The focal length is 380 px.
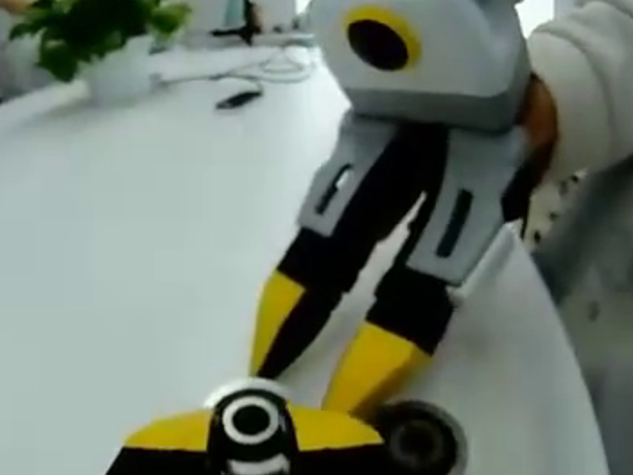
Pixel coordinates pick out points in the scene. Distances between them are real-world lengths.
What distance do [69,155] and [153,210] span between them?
22.7 centimetres

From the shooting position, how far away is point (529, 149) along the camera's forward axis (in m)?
0.141

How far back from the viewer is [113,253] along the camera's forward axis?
0.229 m

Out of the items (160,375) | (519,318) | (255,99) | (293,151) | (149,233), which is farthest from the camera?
(255,99)

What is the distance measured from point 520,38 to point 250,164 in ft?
0.948

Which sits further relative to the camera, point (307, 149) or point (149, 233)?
point (307, 149)

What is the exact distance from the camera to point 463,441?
11.8 cm

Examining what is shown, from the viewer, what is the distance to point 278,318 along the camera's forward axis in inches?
6.06

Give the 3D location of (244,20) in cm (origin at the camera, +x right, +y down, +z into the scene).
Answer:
(-34.1, -116.8, 178.7)

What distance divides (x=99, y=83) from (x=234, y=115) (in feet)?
1.063

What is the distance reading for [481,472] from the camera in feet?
0.404

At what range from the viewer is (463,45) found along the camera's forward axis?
107 millimetres

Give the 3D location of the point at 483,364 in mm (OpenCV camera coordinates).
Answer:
(86, 62, 171)

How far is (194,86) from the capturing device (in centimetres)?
75.3

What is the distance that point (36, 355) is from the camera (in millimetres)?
149

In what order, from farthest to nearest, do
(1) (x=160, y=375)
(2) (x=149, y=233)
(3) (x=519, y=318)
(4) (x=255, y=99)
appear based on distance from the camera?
1. (4) (x=255, y=99)
2. (2) (x=149, y=233)
3. (3) (x=519, y=318)
4. (1) (x=160, y=375)

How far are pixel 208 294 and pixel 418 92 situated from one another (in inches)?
5.88

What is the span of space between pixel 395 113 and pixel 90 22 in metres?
0.641

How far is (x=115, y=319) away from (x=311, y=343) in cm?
10.5

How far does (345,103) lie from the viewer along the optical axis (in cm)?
61.8

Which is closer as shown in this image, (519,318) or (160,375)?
(160,375)

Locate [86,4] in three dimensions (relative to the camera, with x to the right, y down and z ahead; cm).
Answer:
(-38.1, -41.7, 48.6)

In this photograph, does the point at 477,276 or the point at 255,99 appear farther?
the point at 255,99
